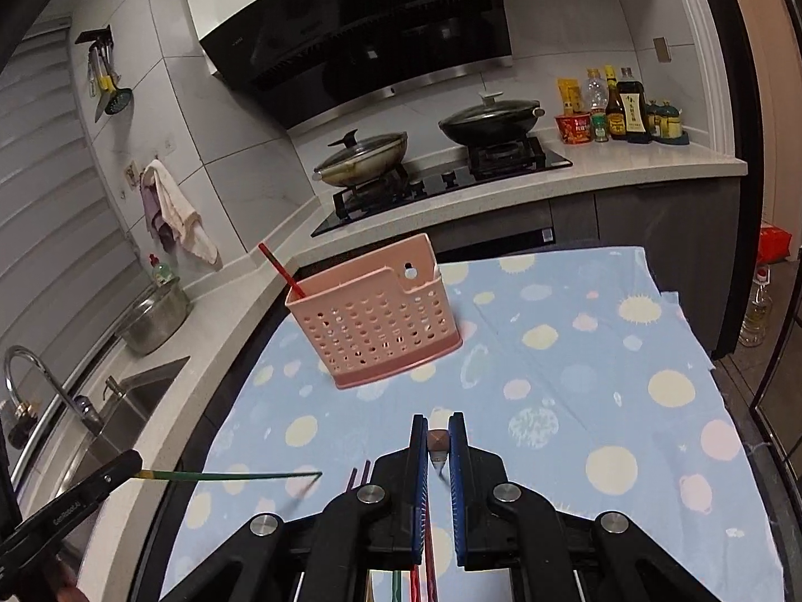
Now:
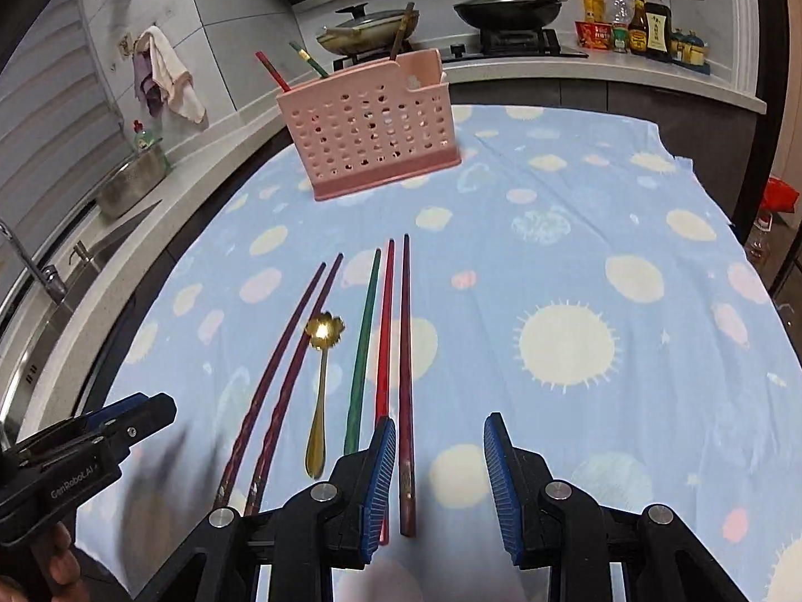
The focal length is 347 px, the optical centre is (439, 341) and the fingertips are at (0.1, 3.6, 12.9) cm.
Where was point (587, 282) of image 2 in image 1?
[571, 483]
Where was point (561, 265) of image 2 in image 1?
[550, 468]
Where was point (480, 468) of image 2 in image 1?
out of view
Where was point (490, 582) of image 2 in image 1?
out of view
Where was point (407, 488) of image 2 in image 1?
out of view
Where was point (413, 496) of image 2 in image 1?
out of view
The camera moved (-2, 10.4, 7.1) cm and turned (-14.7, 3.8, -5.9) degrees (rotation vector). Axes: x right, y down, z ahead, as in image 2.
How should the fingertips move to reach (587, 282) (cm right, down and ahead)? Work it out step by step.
Same point in image 1: (571, 483)
Lens distortion: too large to triangulate
Estimated depth ≈ 23.3 cm
Right of the camera ≈ 10.8 cm
Down from the camera ≈ -4.3 cm
Offset = (right, down, depth) - fingertips = (10.8, -4.3, 23.3) - (0.1, 3.6, 12.9) = (10.7, -7.9, 10.4) cm
Is that point where the fingertips would close? no
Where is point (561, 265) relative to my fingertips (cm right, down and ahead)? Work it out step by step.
Same point in image 1: (550, 468)
Lens distortion: too large to triangulate
Estimated depth ≈ 24.6 cm
Right of the camera ≈ 9.3 cm
Down from the camera ≈ -5.7 cm
Offset = (right, down, depth) - fingertips = (9.3, -5.7, 24.6) - (0.1, 3.6, 12.9) = (9.2, -9.3, 11.7) cm
Is that point where the fingertips would close? no
